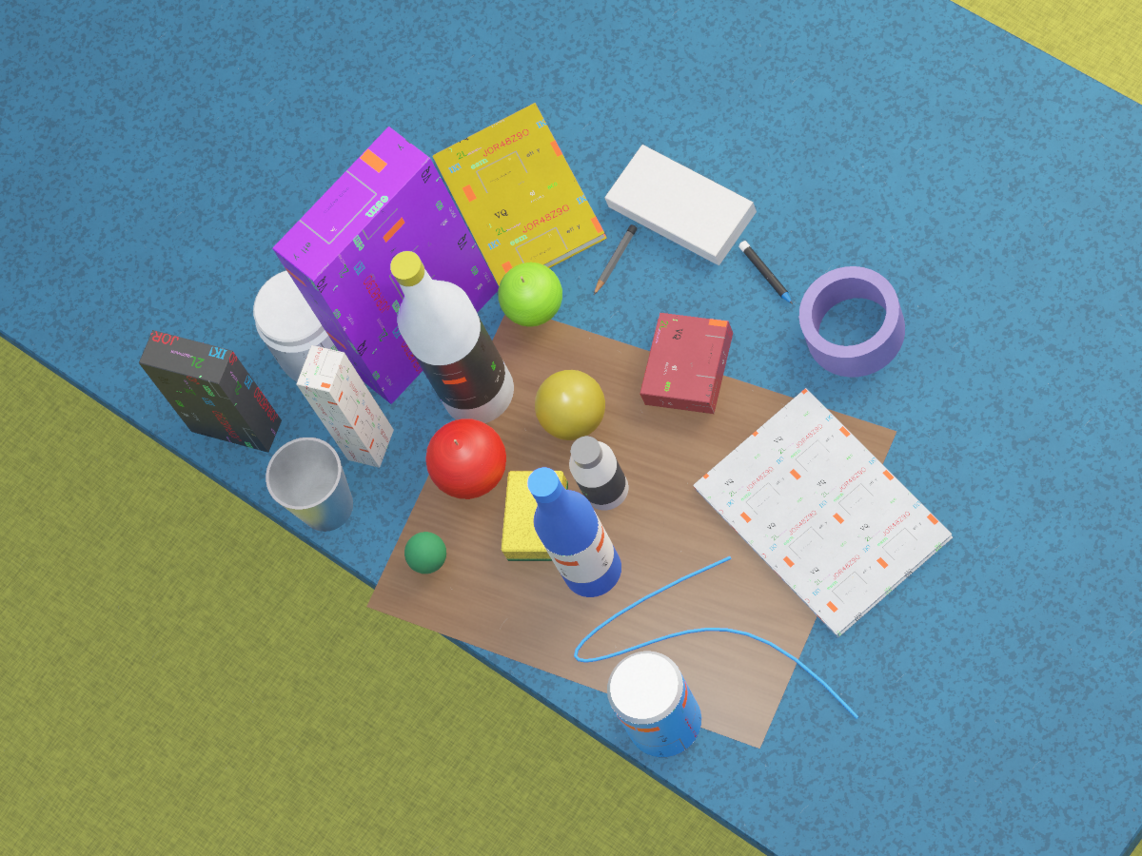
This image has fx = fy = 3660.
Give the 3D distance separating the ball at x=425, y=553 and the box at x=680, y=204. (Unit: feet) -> 1.5
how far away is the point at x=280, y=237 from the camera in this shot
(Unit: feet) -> 12.8
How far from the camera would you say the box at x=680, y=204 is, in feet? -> 12.5
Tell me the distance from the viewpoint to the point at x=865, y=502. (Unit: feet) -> 11.9
